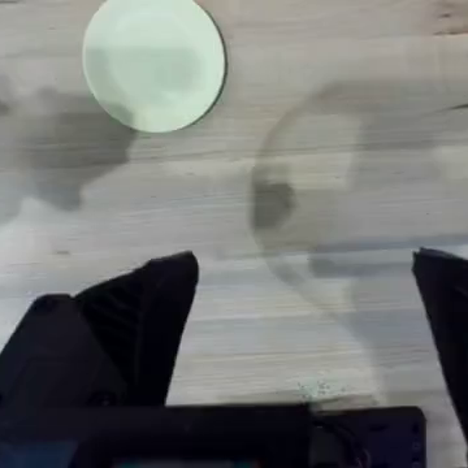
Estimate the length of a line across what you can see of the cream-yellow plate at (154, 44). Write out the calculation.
True size ~ 11.7 cm
Edges: (83, 66), (225, 66)
Size in the image = 225 - 83 = 142 px
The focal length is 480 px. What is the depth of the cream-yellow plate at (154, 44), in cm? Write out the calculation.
Depth = focal length * true size / size in the image = 480 * 11.7 / 142 = 39.5 cm
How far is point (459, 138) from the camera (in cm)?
40.6
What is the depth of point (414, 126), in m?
0.40
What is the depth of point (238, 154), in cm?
40.7
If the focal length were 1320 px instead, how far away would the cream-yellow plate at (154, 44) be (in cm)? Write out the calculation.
Depth = focal length * true size / size in the image = 1320 * 11.7 / 142 = 108.8 cm
